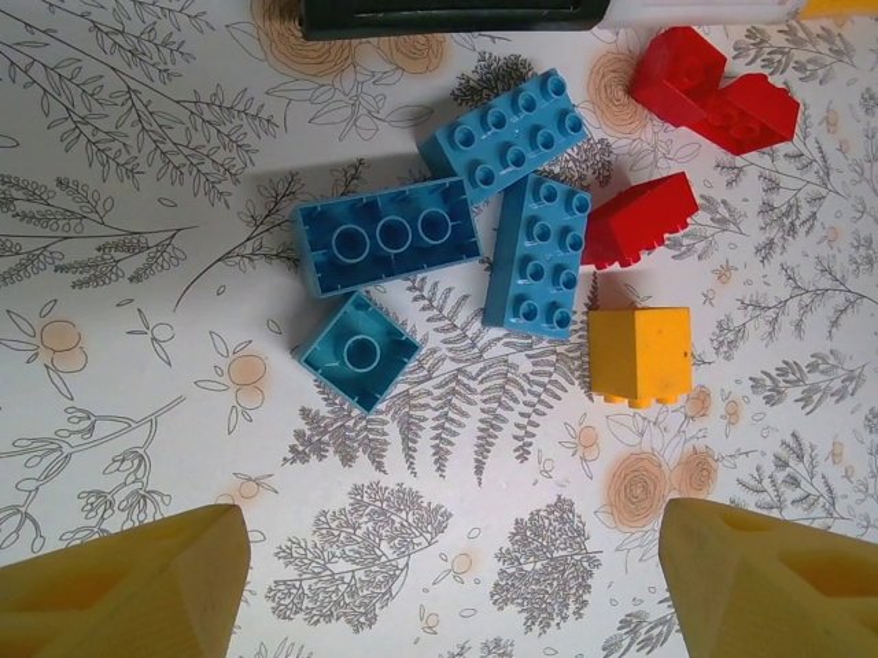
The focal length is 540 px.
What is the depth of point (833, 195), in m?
0.321
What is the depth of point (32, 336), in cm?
16.6
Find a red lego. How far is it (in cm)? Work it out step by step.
Location: (678, 71)
Opposite edges: (642, 56), (714, 92)
Span in pixels = sqrt((714 - 642)^2 + (92 - 56)^2) = 80 px
True span ≈ 3.7 cm
Depth = focal length * true span / span in pixels = 540 * 3.7 / 80 = 25.0 cm
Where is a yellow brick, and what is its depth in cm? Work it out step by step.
Location: (638, 346)
Opposite edges: (589, 360), (691, 356)
Span in pixels = sqrt((691 - 589)^2 + (360 - 356)^2) = 102 px
True span ≈ 4.3 cm
Depth = focal length * true span / span in pixels = 540 * 4.3 / 102 = 22.8 cm
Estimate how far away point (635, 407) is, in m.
0.230
